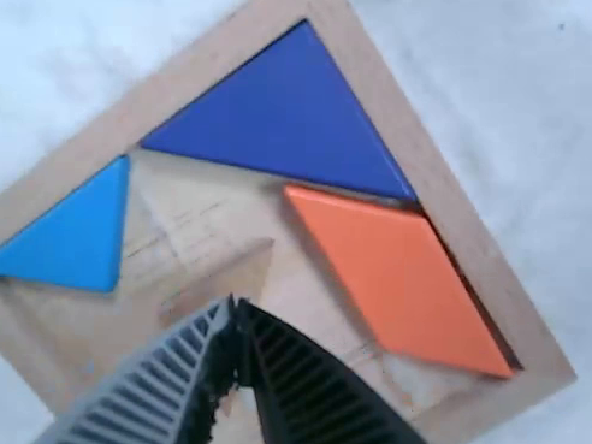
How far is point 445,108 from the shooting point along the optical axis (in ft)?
0.437

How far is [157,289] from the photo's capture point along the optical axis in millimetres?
142

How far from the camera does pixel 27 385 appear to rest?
0.148 metres

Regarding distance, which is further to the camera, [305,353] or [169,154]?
[169,154]

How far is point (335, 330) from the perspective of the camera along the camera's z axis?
145 millimetres

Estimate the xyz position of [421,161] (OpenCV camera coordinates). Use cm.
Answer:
(2.9, -1.4, 12.9)

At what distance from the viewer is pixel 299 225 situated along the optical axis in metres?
0.138

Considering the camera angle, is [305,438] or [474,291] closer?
[305,438]

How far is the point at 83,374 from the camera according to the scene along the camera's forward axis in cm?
14.7

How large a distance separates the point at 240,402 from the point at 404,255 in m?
0.061

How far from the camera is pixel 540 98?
13.3 cm

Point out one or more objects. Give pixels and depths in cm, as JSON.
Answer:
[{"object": "tray", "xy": [392, 124], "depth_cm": 12.7}]

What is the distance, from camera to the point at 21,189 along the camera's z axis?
0.425ft

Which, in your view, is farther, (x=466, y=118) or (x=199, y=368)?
(x=466, y=118)

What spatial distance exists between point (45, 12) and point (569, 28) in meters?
0.123

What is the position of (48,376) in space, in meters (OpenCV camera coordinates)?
(-0.067, 0.042, 0.144)

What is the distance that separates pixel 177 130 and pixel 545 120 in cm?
8.8

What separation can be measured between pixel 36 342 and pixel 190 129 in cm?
7.1
